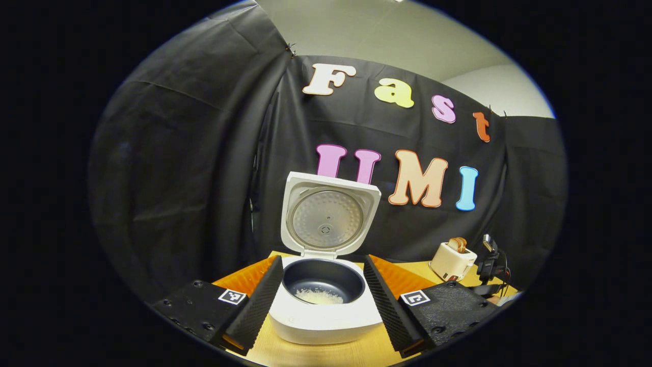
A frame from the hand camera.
point x=272, y=171 to the black cloth wall at pixel x=193, y=153 straight line: 39 centimetres.
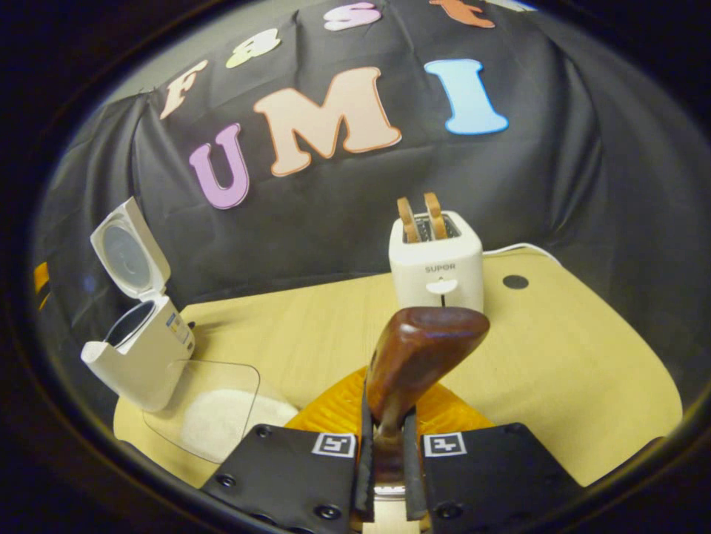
the dark brown wooden spoon at pixel x=419, y=355 to point x=514, y=262 straight line: 58 centimetres.
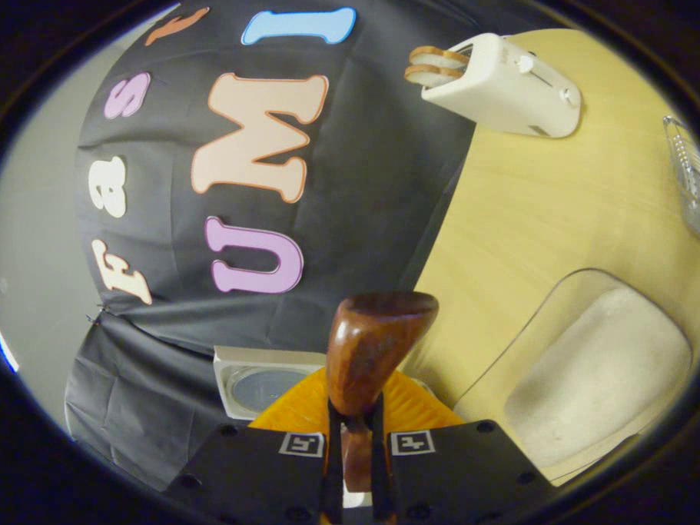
the light wooden table at pixel x=539, y=211 to the cooker lid at pixel x=260, y=381 straight line: 57 centimetres.
